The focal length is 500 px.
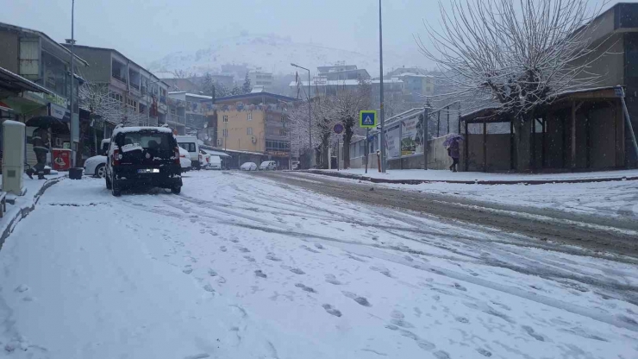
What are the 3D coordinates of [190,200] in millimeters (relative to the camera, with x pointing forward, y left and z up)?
(11898, 3076, -507)

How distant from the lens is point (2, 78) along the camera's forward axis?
30.6ft

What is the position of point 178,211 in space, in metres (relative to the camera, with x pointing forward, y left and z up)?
(9.75, 2.77, -0.64)

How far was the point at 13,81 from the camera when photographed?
9.56 metres

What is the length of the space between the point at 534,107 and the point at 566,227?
40.8 feet

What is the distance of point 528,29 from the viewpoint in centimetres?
1881

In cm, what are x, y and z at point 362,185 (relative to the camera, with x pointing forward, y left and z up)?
(1758, -155, -23)

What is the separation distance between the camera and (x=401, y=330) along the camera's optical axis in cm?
346

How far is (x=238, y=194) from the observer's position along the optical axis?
13.4 m

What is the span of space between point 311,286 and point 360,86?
150 ft

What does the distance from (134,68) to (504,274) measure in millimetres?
57834

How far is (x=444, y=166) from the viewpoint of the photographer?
25.9 metres

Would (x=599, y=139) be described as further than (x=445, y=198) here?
Yes

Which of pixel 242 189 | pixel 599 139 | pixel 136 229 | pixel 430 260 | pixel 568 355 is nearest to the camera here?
pixel 568 355

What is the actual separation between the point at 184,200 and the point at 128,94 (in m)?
46.9

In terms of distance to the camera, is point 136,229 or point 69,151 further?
point 69,151

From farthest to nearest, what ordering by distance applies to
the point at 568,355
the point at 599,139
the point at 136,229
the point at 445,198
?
the point at 599,139
the point at 445,198
the point at 136,229
the point at 568,355

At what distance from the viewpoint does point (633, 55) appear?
19453mm

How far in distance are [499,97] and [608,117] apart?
15.1 feet

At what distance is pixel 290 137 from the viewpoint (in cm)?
6494

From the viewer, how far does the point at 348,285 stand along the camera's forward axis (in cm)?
448

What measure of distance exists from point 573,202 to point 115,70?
5163cm
